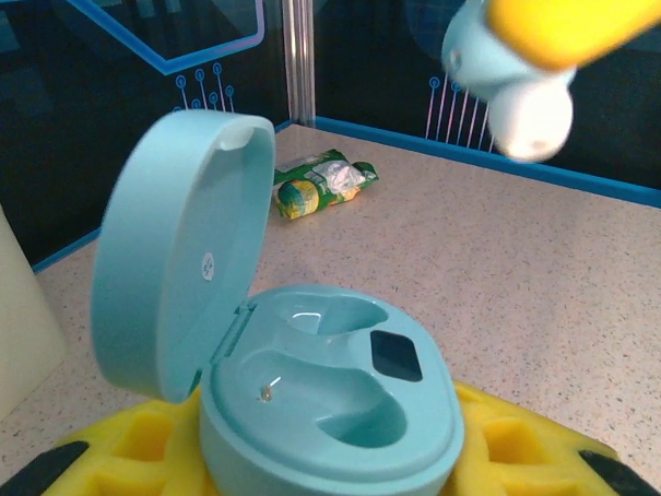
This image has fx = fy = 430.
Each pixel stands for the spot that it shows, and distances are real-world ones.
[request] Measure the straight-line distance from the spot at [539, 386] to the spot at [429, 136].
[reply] Around 51 cm.
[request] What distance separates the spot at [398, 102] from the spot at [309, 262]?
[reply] Around 41 cm.
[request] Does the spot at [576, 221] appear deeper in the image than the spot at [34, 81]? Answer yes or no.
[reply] Yes
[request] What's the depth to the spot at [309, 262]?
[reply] The depth is 47 cm.
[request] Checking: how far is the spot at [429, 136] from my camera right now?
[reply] The depth is 74 cm.
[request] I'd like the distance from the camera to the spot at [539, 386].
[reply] The camera is 34 cm from the spot at [539, 386].
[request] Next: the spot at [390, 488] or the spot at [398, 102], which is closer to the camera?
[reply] The spot at [390, 488] is closest.
